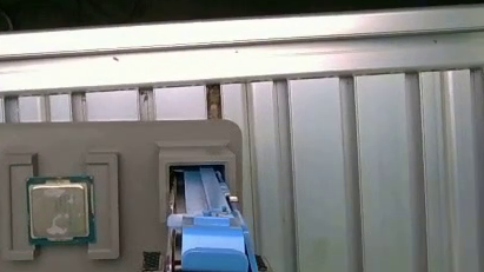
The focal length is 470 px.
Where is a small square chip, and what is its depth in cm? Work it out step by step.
Position in the image: (60, 203)
Edges: (59, 178), (61, 243)
Size in pixels = √((61 - 59)² + (243 - 178)²) = 65 px
Physical size ≈ 3.7 cm
Depth = focal length · physical size / size in pixels = 470 · 3.7 / 65 = 26.8 cm
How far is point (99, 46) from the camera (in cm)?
27.4
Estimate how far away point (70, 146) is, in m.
0.266
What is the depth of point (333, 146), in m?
0.278
